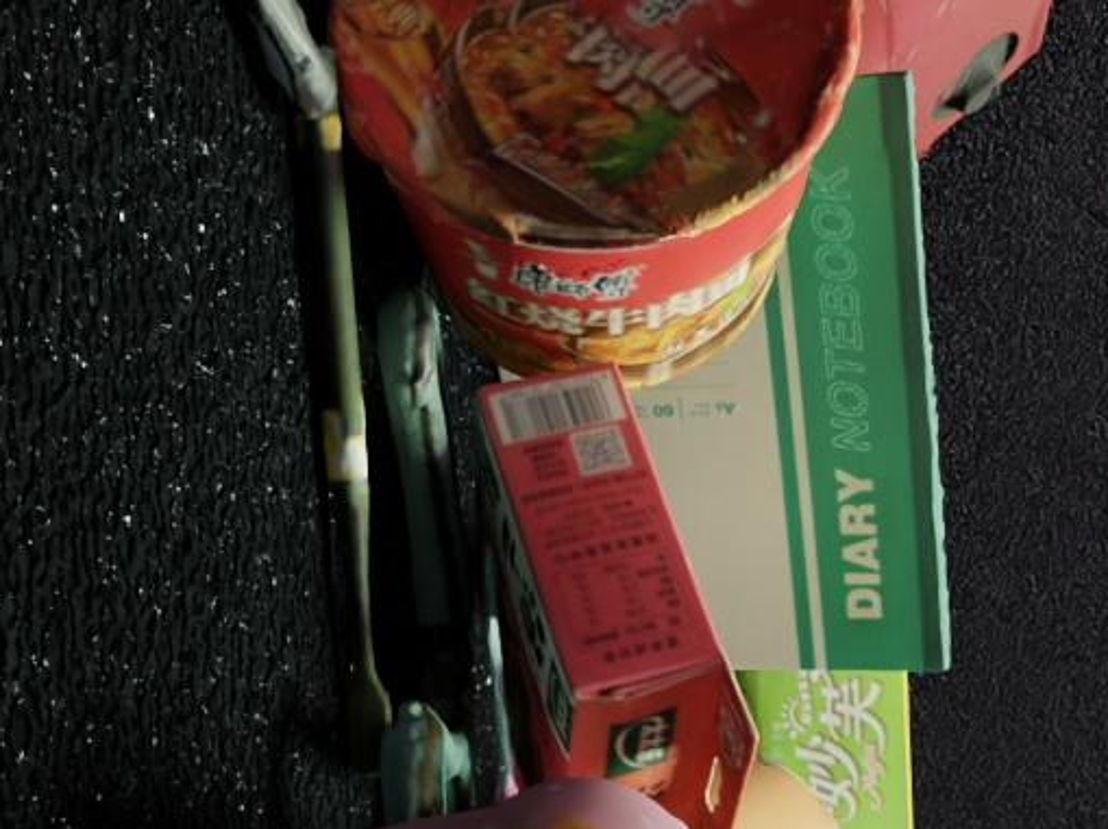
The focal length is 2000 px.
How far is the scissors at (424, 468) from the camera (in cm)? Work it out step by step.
Opposite edges: (421, 287), (428, 817)
Actual size across the view ≈ 14.4 cm
Apparent size = √((428 − 421)² + (817 − 287)²) = 530 px
Distance from the camera = focal length × actual size ÷ apparent size = 2000 × 14.4 ÷ 530 = 54.3 cm
